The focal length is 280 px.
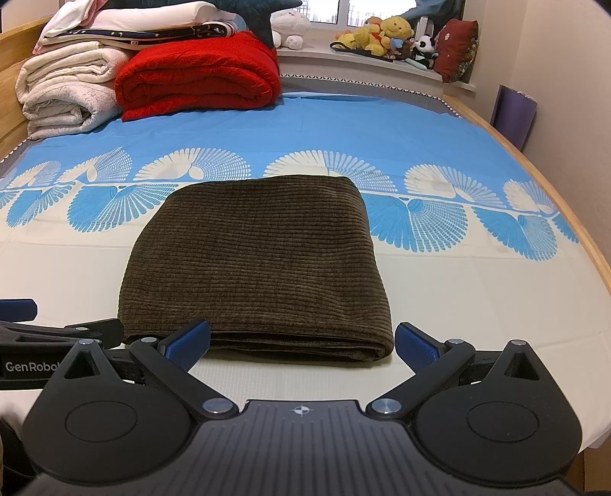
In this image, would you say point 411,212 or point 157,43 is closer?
point 411,212

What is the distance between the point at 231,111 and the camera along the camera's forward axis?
31.04 inches

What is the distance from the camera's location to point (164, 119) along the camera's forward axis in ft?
2.451

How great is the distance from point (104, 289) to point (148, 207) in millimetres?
186

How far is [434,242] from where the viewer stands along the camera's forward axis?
0.435 meters

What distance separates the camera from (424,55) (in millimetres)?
1092

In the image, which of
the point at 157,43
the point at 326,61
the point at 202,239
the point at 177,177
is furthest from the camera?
the point at 326,61

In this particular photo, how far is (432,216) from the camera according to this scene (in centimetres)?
48.3

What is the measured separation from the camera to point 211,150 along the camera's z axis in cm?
60.6

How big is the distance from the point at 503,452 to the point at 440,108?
4.202 ft

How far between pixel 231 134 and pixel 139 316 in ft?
1.835

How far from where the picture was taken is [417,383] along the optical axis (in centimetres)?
6.5

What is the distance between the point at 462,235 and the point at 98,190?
29.14 inches

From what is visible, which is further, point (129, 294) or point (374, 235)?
point (374, 235)

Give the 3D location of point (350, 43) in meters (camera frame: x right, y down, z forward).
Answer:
(0.247, -1.107, 1.176)

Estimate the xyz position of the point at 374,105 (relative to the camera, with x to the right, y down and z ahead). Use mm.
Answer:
(255, -538, 899)

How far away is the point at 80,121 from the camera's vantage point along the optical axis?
0.693 metres

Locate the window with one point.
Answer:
(336, 9)
